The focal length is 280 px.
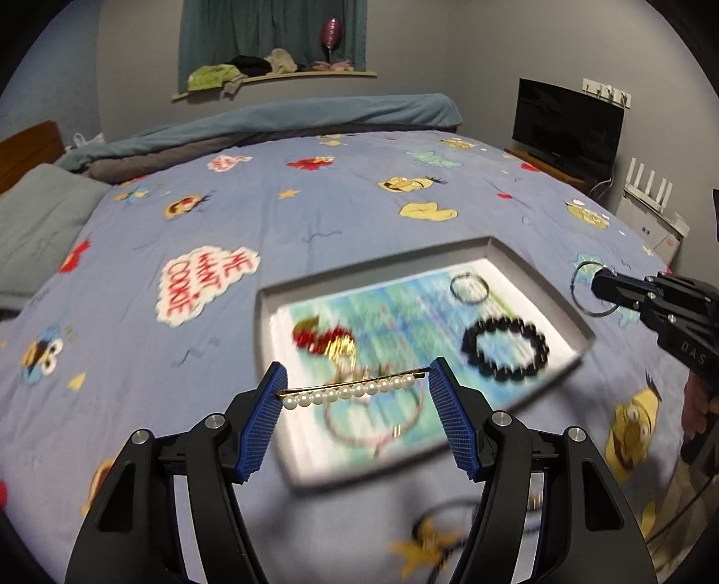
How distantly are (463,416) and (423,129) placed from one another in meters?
1.263

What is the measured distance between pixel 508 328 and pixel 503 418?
21.1 cm

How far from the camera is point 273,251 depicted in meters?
0.364

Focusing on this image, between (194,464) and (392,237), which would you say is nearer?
(194,464)

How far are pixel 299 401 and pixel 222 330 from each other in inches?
7.60

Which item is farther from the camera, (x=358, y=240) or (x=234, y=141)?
(x=234, y=141)

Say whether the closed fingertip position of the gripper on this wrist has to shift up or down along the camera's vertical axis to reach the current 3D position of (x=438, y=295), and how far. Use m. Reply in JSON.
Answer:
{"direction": "up", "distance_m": 0.036}

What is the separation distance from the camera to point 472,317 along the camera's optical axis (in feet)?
0.882

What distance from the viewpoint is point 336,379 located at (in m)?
0.223

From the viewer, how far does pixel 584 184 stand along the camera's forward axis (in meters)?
0.978

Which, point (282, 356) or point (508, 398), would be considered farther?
point (282, 356)

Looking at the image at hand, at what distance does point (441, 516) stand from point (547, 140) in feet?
5.773

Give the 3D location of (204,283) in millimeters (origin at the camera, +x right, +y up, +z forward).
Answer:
(-196, 17, 312)

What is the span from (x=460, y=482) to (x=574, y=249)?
0.428 meters

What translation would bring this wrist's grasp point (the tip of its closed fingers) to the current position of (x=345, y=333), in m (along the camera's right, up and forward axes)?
(-0.013, 0.000, 0.127)

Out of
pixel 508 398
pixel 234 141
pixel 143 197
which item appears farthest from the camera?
pixel 234 141

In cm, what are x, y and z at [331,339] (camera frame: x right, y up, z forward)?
(-2.5, -3.9, 25.3)

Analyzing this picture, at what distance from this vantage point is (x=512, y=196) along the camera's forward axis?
0.519 meters

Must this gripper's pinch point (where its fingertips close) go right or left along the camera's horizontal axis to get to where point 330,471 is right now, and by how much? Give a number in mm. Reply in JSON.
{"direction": "left", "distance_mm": 20}

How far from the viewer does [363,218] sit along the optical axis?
0.426m

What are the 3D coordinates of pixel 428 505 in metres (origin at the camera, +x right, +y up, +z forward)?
(0.047, -0.141, 0.144)

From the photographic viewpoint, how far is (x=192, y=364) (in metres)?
0.228

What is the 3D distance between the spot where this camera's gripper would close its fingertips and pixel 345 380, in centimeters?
9.8

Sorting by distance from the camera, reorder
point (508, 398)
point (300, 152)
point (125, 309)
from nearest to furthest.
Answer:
point (508, 398) < point (125, 309) < point (300, 152)

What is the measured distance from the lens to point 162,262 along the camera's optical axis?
34.8 centimetres

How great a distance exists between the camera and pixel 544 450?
60 millimetres

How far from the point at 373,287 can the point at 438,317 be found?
0.079 m
